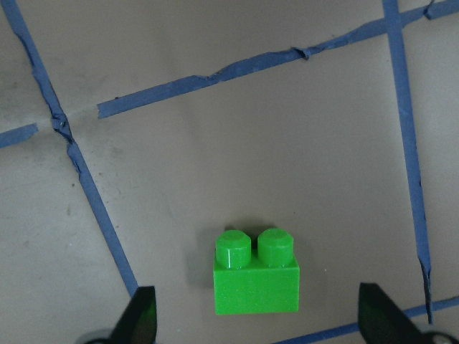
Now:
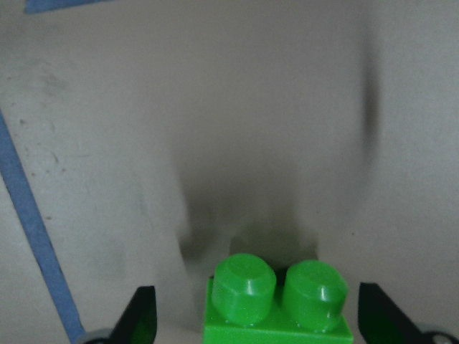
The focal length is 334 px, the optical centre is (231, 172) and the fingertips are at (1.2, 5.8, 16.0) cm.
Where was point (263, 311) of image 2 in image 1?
[246, 259]
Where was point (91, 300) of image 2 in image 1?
[145, 274]
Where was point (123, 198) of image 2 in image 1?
[158, 208]
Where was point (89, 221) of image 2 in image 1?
[140, 225]
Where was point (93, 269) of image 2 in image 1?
[144, 255]
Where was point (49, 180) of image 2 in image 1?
[116, 204]
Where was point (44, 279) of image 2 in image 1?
[116, 265]
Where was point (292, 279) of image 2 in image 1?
[261, 239]
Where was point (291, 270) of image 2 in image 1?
[260, 235]
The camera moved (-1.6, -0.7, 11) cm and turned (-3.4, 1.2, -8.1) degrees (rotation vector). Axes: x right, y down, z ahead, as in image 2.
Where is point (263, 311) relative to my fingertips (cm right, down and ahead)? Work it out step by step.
In image 1: (246, 259)
Lens distortion: small
Corrected for the turn = (246, 259) rotated by (3.4, -1.2, 8.1) degrees = (228, 239)
Parallax in y = 239 - 311 = -72 px
Pixels from centre = 239 - 172 = 67 px
Depth = (focal length * move down - pixels from centre * move ahead) / parallax = (334 * (-0.7) - 67 * 11) / (-72) = (-233.8 - 737) / (-72) = -970.8 / (-72) = 13.5 cm
Right of the camera = (x - centre x) * depth / focal length = (263 - 231) * 13.5 / 334 = 1.3 cm
Down from the camera = (y - centre y) * depth / focal length = (311 - 172) * 13.5 / 334 = 5.6 cm
Offset = (right, down, depth) - fingertips = (1.3, 5.6, 13.5) - (1.2, 5.8, 16.0) = (0.1, -0.2, -2.5) cm
Between the fingers? yes
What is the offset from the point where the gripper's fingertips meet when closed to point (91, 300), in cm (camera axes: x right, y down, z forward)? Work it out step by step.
In image 1: (145, 274)
Lens distortion: small
Corrected for the turn = (145, 274) rotated by (3.4, -1.2, 8.1) degrees = (127, 240)
Parallax in y = 240 - 300 = -60 px
Pixels from centre = 240 - 172 = 68 px
Depth = (focal length * move down - pixels from centre * move ahead) / parallax = (334 * (-0.7) - 68 * 11) / (-60) = (-233.8 - 748) / (-60) = -981.8 / (-60) = 16.4 cm
Right of the camera = (x - centre x) * depth / focal length = (91 - 231) * 16.4 / 334 = -6.9 cm
Down from the camera = (y - centre y) * depth / focal length = (300 - 172) * 16.4 / 334 = 6.3 cm
Offset = (right, down, depth) - fingertips = (-6.9, 6.3, 16.4) - (1.2, 5.8, 16.0) = (-8.1, 0.5, 0.4) cm
Between the fingers? no
